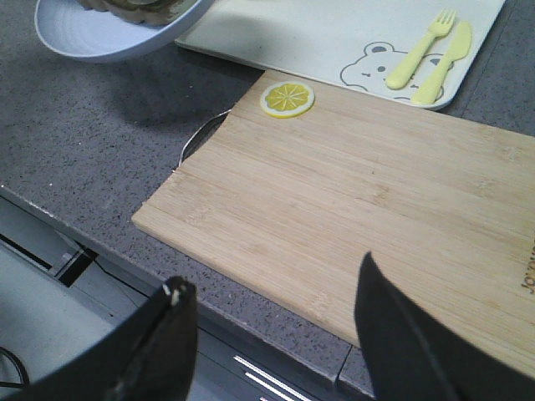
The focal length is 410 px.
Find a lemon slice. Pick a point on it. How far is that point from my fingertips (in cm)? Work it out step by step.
Where the fingertips would meet: at (275, 303), depth ≈ 11.7 cm
Lemon slice: at (287, 99), depth ≈ 43.7 cm
Forward = object depth - fingertip depth = 43.7 - 11.7 = 32.0 cm
Right of the fingertips ≈ 2.1 cm
Down from the fingertips ≈ -12.9 cm
Total distance = √(forward² + right² + down²) = √(32.0² + 2.1² + (-12.9)²) = 34.6 cm
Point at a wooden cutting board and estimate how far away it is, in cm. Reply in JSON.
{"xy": [281, 204], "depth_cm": 35.8}
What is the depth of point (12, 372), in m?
1.213
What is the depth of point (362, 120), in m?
0.408
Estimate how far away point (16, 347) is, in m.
1.264
